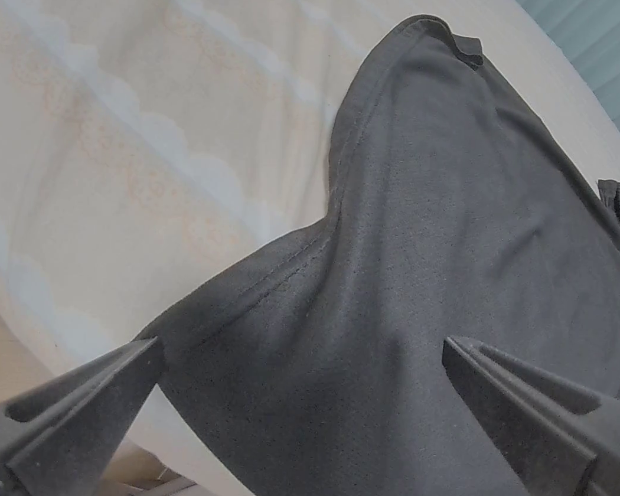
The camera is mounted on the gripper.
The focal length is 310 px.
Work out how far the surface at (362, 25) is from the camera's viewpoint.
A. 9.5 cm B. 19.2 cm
B.
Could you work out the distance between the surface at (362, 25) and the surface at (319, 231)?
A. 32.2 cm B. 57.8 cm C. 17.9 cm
C.
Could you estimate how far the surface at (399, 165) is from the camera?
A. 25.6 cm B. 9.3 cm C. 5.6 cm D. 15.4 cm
D.
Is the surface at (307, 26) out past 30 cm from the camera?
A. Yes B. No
B.
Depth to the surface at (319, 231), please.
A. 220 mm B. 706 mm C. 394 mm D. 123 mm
D.
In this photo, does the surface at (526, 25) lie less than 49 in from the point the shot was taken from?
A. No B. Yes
B.
